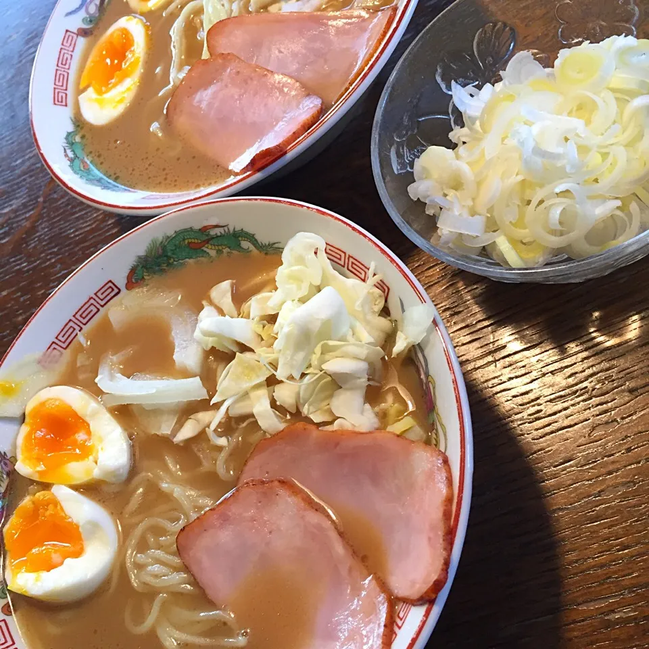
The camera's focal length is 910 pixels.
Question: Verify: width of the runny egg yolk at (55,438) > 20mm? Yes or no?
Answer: Yes

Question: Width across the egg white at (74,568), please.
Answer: 43mm

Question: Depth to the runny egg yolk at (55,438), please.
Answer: 386mm

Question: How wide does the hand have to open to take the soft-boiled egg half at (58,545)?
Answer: 45mm

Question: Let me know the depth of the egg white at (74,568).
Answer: 354mm

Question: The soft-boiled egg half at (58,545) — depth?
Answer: 365mm

